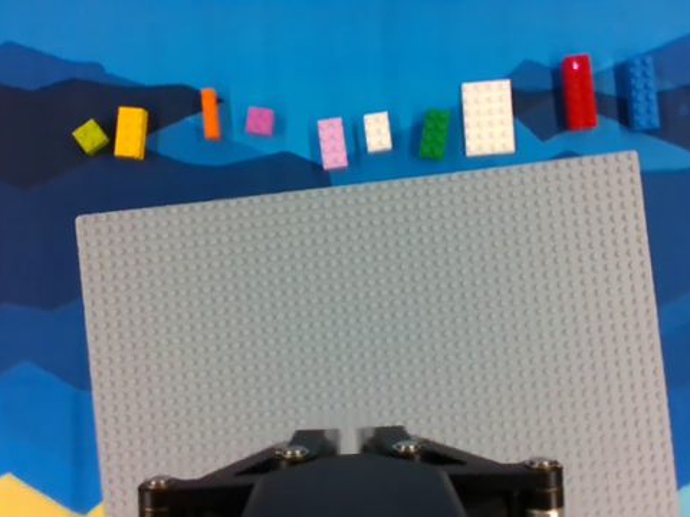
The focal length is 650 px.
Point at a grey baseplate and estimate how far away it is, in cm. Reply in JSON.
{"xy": [427, 303], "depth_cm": 36.4}
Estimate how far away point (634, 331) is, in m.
0.361
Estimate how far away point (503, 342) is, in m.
0.362
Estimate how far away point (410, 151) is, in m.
0.368
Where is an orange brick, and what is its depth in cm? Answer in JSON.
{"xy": [210, 98], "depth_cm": 36.9}
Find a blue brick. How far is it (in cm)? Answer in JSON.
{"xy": [641, 69], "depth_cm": 36.2}
